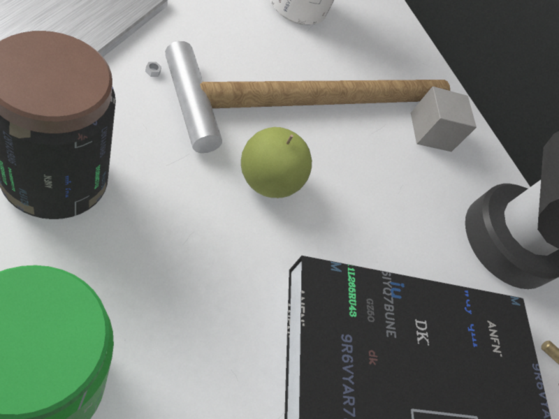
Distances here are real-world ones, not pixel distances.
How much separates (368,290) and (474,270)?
14.7 cm

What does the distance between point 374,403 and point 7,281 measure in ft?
0.821

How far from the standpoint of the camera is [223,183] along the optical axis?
44.5cm

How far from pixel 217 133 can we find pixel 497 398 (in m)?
0.311

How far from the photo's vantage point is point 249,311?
394mm

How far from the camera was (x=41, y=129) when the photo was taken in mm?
290

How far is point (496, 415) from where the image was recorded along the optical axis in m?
0.386

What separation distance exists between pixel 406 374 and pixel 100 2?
0.432 meters

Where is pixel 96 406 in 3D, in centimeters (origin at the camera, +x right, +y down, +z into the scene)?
(-10.9, 11.7, 30.2)

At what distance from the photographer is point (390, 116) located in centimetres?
56.4

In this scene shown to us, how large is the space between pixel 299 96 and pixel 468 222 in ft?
0.691

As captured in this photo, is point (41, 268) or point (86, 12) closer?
point (41, 268)

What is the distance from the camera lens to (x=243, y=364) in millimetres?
372

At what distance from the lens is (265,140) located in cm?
41.6

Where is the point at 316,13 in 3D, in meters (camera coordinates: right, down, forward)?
(0.042, -0.223, 0.577)

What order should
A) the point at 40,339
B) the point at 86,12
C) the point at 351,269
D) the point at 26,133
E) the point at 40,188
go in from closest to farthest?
the point at 40,339 → the point at 26,133 → the point at 40,188 → the point at 351,269 → the point at 86,12

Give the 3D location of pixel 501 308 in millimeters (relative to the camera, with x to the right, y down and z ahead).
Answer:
(192, 86, 440)

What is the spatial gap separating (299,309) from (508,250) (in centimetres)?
21.8

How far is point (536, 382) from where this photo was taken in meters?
0.413

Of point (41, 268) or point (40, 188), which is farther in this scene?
point (40, 188)

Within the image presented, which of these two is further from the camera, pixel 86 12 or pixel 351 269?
pixel 86 12

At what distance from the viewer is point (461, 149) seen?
576mm

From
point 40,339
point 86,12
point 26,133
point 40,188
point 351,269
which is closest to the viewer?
point 40,339
